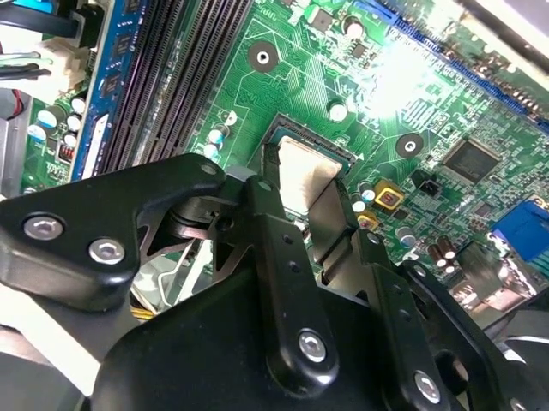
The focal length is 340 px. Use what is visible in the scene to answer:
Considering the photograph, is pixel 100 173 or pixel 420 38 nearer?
pixel 420 38

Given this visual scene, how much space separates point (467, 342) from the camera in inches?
3.90

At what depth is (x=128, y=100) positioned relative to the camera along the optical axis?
0.461 ft

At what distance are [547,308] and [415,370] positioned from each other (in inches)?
3.55

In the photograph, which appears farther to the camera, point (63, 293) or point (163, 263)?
point (163, 263)

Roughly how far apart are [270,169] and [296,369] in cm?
8.4

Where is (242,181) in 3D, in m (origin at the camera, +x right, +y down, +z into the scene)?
(-0.011, -0.008, 0.120)

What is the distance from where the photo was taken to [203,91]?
0.137 meters

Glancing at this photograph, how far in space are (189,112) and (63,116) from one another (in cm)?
5.7

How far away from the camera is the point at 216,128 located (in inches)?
6.01

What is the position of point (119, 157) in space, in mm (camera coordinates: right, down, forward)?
(-71, -22, 156)

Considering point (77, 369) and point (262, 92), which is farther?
point (262, 92)

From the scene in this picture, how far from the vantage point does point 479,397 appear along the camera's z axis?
88 millimetres

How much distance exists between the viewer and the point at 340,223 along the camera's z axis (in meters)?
0.133

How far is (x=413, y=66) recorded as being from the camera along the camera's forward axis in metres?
0.134

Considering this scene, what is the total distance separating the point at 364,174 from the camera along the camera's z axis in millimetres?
162

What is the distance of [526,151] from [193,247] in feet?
0.541

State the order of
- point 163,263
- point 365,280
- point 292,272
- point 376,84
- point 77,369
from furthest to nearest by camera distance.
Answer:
point 163,263 → point 376,84 → point 365,280 → point 292,272 → point 77,369

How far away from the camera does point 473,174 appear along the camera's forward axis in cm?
15.9

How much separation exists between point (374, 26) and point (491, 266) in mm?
126

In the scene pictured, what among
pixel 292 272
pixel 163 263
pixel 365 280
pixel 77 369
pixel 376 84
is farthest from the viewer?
pixel 163 263

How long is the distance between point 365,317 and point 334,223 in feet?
0.173

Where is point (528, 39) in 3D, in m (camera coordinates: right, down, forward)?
(0.049, -0.032, 0.065)
